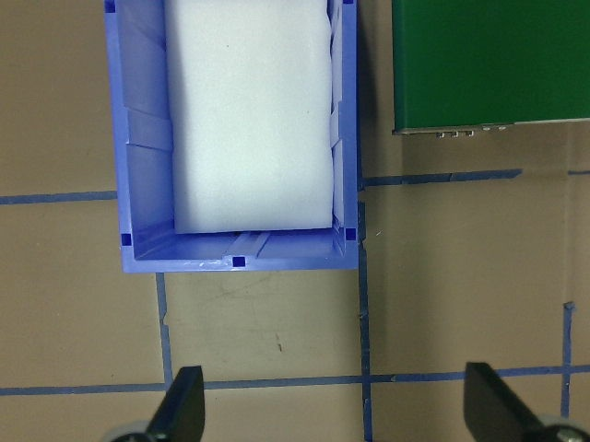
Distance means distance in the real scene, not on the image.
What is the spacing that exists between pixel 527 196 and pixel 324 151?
0.775 ft

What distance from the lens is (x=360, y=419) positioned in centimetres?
52.2

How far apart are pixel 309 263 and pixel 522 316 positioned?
29.4 cm

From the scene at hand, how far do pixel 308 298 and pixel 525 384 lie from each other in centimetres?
27.9

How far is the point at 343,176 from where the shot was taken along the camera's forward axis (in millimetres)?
364

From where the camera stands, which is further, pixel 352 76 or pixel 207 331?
pixel 207 331

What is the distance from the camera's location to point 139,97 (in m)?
0.39

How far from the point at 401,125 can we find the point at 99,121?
0.34 meters

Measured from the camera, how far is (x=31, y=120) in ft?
1.62

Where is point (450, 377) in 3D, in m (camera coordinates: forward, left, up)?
(0.511, -0.181, -0.187)

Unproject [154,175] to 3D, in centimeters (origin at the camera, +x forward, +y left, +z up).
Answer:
(41.5, 14.0, 4.5)

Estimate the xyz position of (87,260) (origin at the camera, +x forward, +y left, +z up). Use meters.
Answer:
(0.511, 0.254, -0.047)

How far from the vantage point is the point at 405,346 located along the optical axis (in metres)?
0.51

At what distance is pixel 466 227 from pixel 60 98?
48.8cm

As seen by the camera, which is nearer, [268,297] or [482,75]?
[482,75]

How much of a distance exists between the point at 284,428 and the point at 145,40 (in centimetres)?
46.3

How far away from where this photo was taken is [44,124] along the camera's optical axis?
49.3 centimetres

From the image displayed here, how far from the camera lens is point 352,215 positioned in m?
0.36

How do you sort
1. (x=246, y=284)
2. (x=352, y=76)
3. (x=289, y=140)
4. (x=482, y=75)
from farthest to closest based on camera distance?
(x=246, y=284)
(x=289, y=140)
(x=482, y=75)
(x=352, y=76)

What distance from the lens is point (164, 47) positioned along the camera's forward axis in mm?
442

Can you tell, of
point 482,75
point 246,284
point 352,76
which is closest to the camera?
point 352,76

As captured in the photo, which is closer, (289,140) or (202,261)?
(202,261)

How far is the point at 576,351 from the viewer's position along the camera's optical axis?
50.1cm
